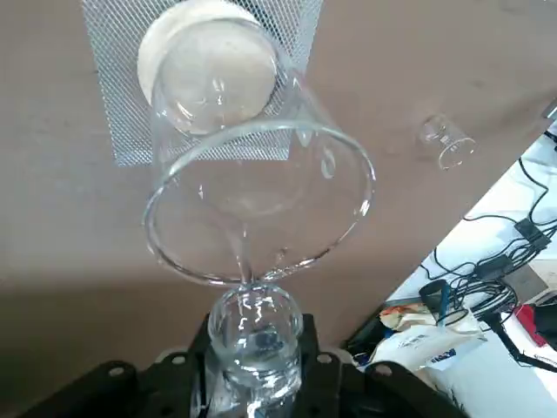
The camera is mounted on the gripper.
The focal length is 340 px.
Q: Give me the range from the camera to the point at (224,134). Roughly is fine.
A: 0.23 m
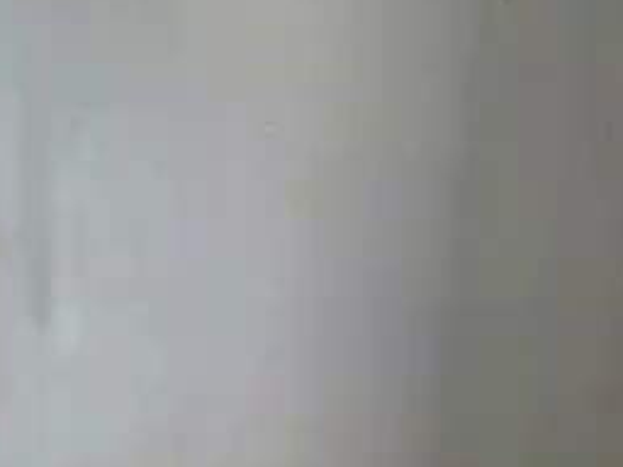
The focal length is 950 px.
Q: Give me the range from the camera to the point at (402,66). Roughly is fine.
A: 0.55 m
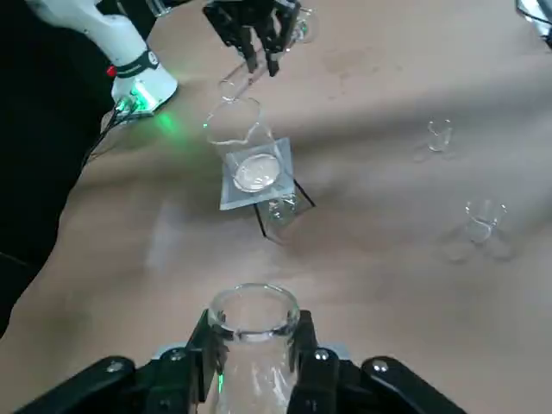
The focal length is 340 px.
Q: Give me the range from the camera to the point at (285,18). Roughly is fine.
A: 0.44 m
